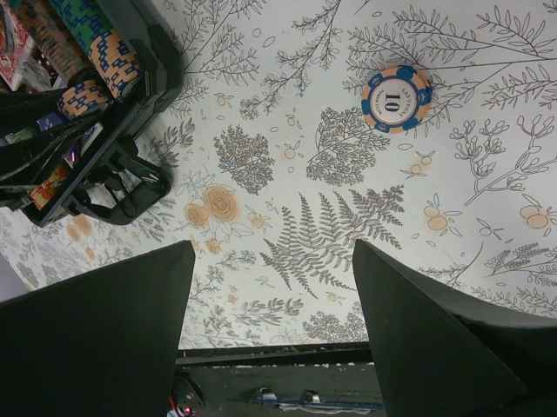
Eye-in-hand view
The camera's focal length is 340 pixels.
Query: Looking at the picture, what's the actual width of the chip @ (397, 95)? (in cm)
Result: 4.1
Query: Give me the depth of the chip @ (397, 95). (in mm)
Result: 210
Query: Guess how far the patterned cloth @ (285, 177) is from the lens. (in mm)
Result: 287
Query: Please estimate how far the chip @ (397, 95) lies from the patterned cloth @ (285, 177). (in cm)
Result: 11.2
